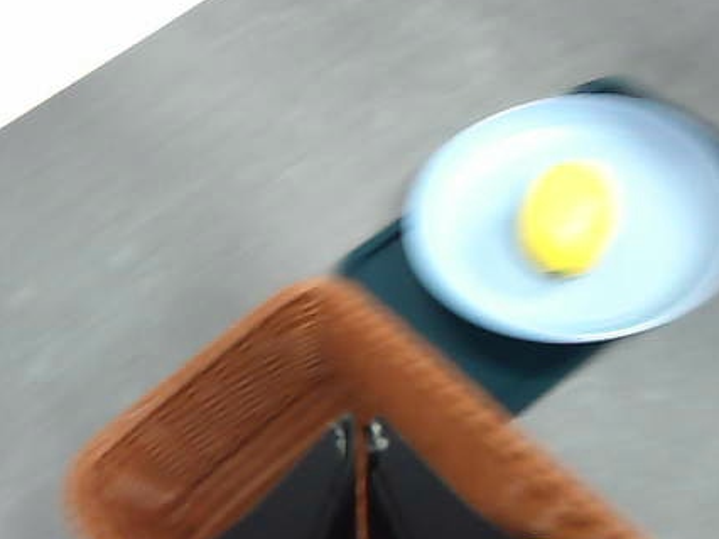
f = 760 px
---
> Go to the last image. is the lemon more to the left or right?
Right
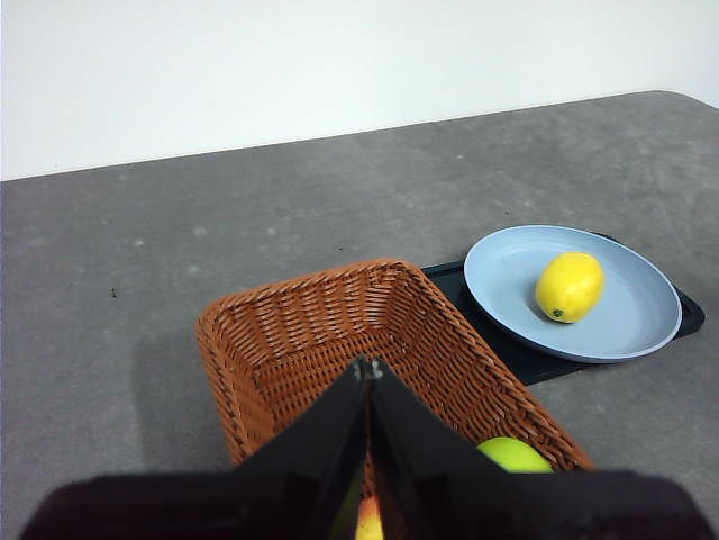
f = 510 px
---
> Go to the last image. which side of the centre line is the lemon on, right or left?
Right
